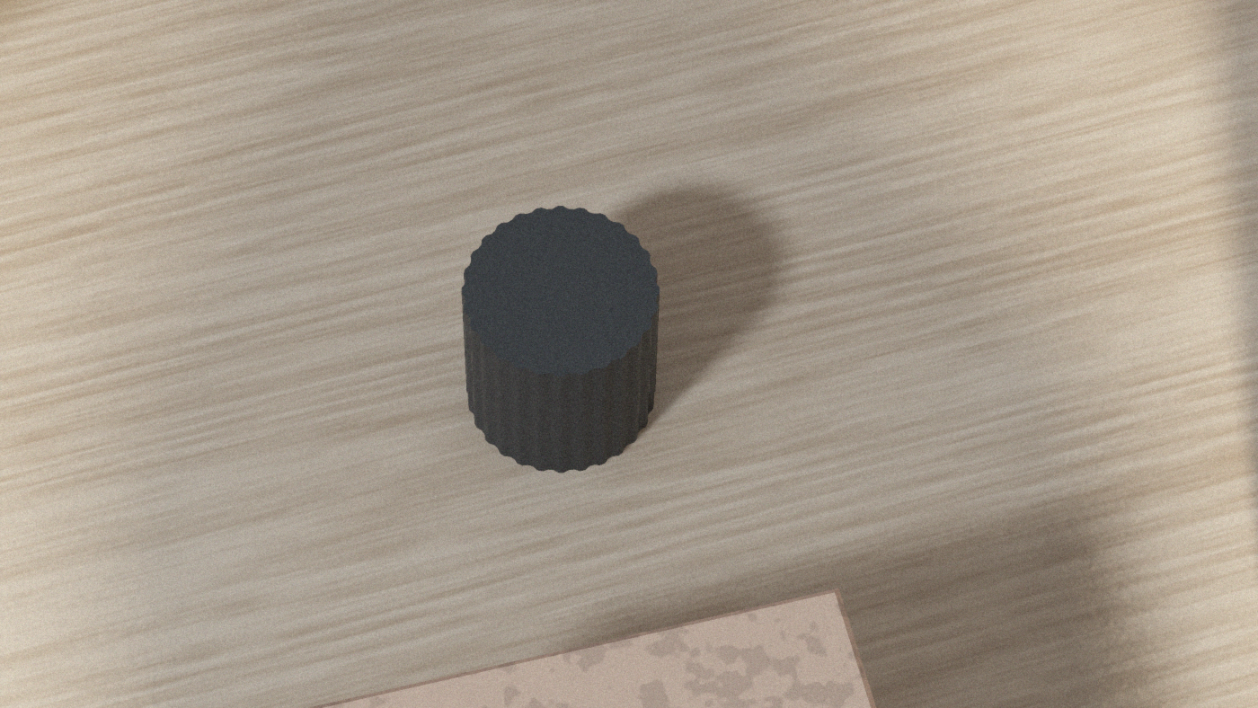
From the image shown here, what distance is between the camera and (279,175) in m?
0.53

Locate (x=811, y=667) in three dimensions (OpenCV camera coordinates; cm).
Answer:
(2.2, 3.7, 42.7)

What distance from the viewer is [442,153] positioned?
53.0 centimetres

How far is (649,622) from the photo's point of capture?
49.3cm

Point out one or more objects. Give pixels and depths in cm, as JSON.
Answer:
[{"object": "cap", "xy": [561, 338], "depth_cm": 48.3}]

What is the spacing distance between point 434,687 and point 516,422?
2.99 inches

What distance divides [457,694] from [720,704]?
3.1 cm

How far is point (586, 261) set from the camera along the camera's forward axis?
489 mm

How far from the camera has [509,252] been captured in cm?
48.9

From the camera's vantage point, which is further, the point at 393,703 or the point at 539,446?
the point at 539,446

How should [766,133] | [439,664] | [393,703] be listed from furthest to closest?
[766,133], [439,664], [393,703]

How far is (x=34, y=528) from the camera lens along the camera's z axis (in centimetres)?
49.9

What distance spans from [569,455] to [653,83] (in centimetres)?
6.7

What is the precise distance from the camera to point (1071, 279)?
521 mm

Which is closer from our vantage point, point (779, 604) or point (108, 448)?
point (779, 604)

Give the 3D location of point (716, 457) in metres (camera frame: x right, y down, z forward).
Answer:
(0.012, 0.015, 0.506)

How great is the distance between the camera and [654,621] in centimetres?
49.3
